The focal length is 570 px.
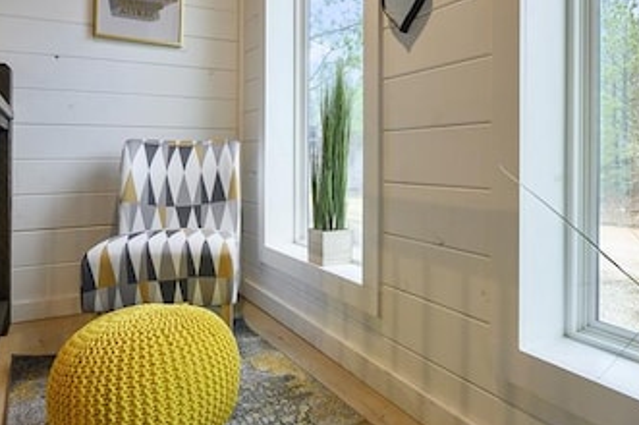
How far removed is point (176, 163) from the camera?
8.69ft

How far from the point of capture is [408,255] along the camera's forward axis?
168 centimetres

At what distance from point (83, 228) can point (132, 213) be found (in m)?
0.43

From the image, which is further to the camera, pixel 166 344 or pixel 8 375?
pixel 8 375

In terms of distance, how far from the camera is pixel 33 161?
2.68 meters

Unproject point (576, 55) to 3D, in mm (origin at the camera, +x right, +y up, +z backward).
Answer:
(609, 376, -1321)

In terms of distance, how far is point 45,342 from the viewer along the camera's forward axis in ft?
7.75

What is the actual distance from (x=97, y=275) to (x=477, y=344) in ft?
4.47

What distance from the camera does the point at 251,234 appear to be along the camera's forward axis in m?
2.94

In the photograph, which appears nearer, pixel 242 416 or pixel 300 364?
pixel 242 416

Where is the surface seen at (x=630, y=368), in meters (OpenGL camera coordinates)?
(0.64, -0.31, -1.18)

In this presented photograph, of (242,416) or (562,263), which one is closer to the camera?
(562,263)

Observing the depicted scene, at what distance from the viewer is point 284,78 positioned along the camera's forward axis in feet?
9.10

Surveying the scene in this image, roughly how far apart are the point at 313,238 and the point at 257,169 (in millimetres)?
721

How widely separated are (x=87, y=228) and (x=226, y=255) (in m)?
1.02

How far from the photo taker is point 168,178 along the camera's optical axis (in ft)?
8.63

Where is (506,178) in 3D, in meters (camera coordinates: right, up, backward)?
(0.44, 0.08, -1.32)

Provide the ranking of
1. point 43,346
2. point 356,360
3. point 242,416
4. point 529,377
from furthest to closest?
point 43,346, point 356,360, point 242,416, point 529,377

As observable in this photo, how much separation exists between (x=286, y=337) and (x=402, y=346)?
2.52 ft

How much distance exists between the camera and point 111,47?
2.77m

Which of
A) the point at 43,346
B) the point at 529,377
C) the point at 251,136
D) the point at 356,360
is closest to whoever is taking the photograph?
the point at 529,377

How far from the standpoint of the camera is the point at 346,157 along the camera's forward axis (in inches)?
86.0

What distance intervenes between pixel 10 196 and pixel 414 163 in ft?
6.05
